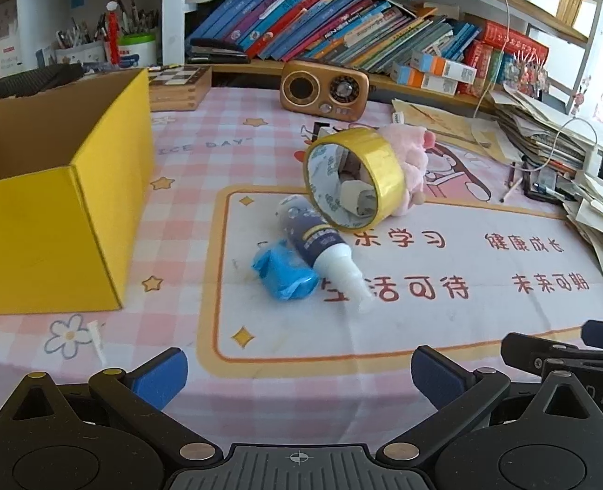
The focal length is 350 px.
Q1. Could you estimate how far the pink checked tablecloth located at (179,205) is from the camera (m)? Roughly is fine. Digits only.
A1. 0.31

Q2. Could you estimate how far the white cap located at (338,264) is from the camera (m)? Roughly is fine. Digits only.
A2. 0.25

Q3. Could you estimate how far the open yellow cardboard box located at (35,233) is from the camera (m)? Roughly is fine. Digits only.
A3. 0.16

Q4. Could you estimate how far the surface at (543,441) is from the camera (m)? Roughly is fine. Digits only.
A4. 0.05

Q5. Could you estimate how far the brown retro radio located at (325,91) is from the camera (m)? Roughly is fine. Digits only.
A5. 0.50

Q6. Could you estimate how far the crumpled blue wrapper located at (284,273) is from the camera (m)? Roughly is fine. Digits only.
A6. 0.23

